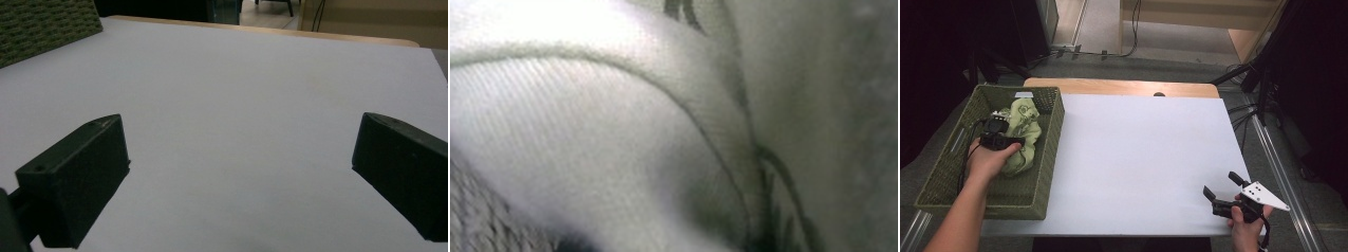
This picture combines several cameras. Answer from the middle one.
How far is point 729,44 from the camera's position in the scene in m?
0.076

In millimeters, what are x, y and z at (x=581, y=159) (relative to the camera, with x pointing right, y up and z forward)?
(-12, -5, 65)

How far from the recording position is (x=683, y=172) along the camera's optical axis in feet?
0.224

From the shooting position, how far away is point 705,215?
0.071 m

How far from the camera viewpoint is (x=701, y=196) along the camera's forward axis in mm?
70

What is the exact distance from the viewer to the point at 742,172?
7.3cm

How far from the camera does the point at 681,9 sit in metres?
0.077

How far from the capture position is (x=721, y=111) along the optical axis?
0.072 metres

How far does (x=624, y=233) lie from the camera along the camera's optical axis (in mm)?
64

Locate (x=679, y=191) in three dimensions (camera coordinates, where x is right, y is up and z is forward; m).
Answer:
(0.001, -0.009, 0.068)

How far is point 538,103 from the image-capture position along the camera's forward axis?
66 mm
